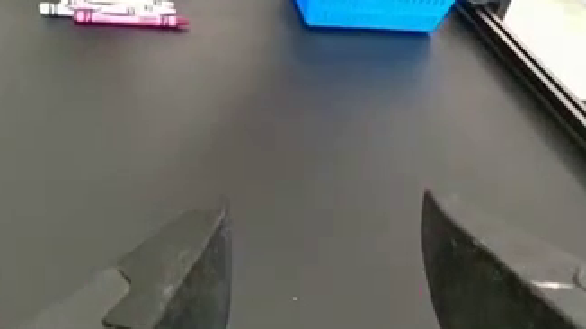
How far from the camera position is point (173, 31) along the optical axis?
47.0cm

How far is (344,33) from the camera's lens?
0.521 metres

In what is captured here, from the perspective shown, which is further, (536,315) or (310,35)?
(310,35)

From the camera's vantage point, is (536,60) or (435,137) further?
(536,60)

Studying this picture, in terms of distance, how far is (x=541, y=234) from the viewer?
14.35 inches

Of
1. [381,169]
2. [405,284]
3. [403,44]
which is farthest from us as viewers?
[403,44]

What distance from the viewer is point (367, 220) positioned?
346 millimetres

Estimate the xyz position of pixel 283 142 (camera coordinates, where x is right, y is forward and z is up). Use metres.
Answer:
(-0.007, 0.387, 0.015)

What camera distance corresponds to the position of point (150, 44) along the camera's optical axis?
0.448m

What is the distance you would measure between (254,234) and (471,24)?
361 mm

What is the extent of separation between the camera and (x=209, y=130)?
38.3 centimetres

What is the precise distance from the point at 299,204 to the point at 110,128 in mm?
129

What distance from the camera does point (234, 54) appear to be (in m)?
0.459

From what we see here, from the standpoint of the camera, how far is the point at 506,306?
7.5 cm

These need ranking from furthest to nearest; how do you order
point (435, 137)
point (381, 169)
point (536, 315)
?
point (435, 137), point (381, 169), point (536, 315)

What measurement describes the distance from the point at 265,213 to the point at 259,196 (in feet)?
0.043

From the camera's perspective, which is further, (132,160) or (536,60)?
(536,60)

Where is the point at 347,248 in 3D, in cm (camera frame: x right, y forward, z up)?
(3.0, 32.8, -4.6)

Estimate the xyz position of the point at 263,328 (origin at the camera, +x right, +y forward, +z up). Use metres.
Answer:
(-0.014, 0.279, -0.076)

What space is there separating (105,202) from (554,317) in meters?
0.286

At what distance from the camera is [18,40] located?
0.419 metres

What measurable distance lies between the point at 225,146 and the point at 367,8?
0.700ft

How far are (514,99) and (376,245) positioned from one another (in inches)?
8.88
